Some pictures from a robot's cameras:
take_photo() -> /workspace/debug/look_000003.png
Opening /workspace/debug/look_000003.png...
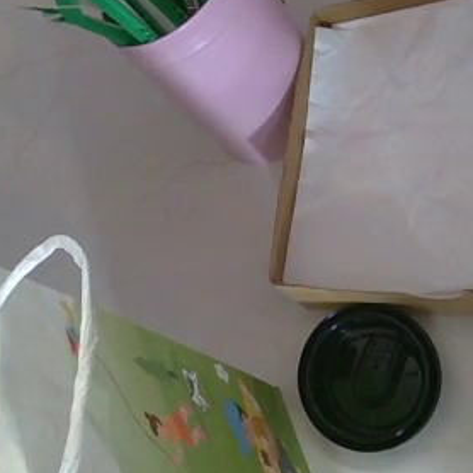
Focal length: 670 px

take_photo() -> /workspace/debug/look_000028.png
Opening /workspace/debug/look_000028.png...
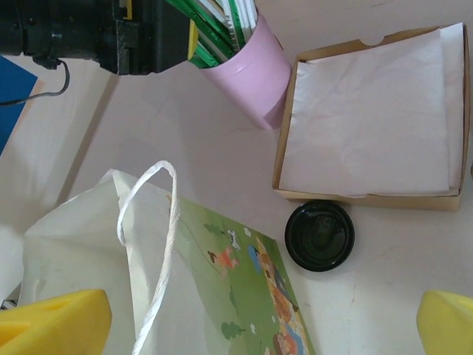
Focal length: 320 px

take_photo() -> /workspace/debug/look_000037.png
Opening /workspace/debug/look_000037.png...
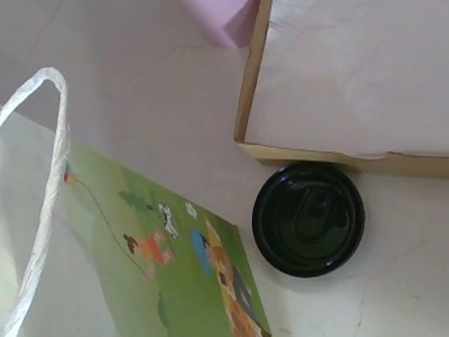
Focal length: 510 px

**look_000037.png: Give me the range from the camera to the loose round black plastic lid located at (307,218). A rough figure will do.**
Roughly 41 centimeters

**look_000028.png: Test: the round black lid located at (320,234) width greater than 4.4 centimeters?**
Yes

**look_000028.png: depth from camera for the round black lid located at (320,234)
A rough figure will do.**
Roughly 41 centimeters

